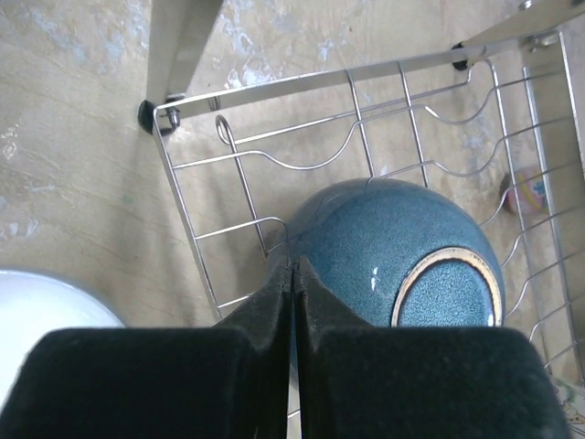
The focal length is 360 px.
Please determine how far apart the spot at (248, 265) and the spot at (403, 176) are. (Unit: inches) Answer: 5.7 inches
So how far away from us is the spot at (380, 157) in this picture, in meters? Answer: 0.282 meters
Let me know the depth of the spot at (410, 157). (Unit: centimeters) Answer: 29.4 centimeters
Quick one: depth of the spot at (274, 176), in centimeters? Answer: 24.9 centimeters
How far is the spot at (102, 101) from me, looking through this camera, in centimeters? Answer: 20.9 centimeters
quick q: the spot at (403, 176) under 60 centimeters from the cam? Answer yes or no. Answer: yes
